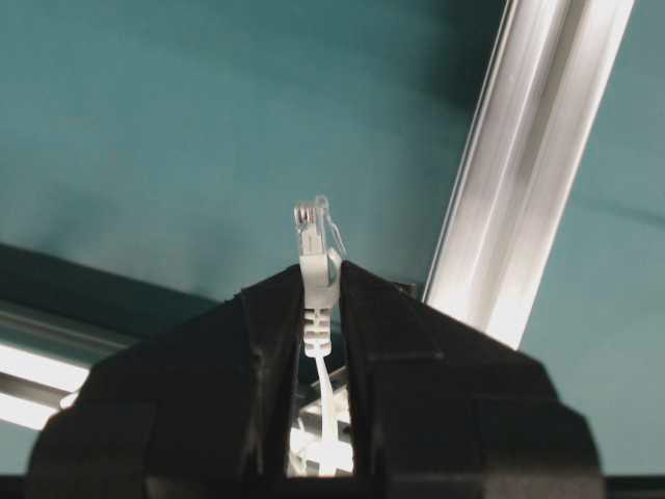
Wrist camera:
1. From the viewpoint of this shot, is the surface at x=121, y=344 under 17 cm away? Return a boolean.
false
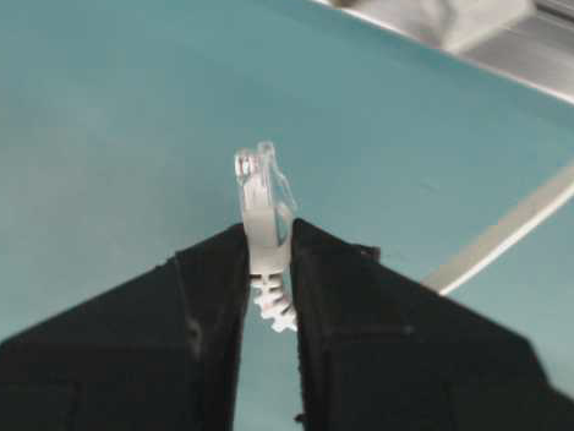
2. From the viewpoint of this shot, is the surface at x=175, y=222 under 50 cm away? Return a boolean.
true
